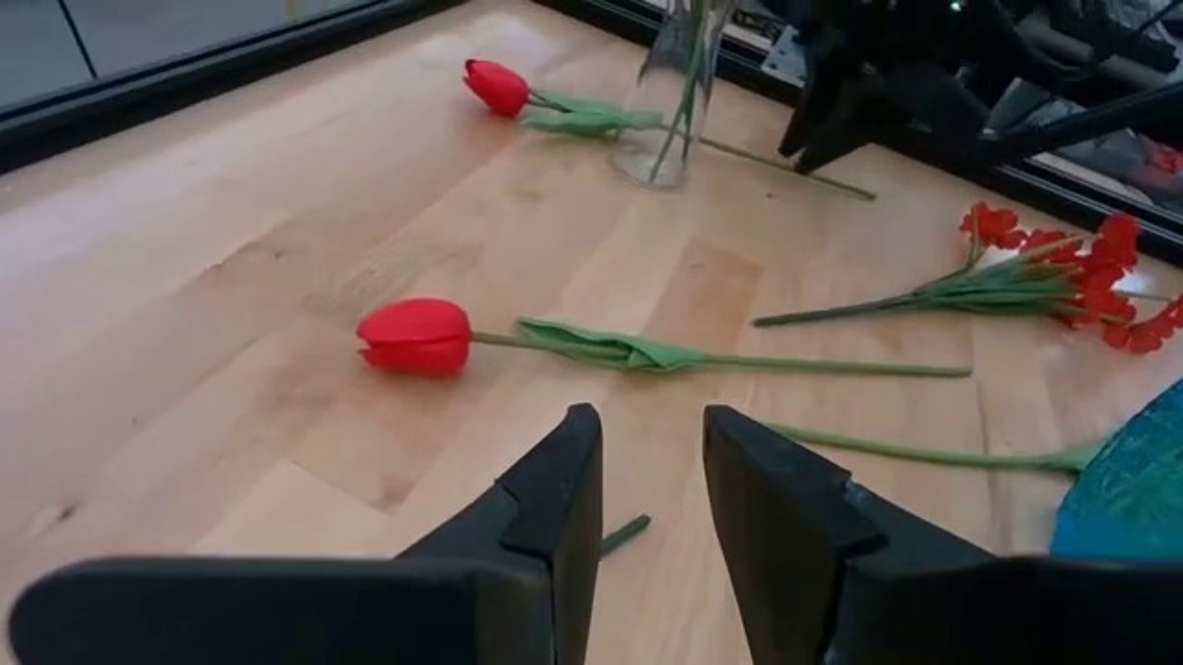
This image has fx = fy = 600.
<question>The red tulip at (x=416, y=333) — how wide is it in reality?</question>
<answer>0.030 metres</answer>
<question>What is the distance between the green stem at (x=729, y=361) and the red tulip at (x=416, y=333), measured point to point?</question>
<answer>0.160 metres</answer>
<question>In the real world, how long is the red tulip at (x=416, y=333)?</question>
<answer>0.045 metres</answer>
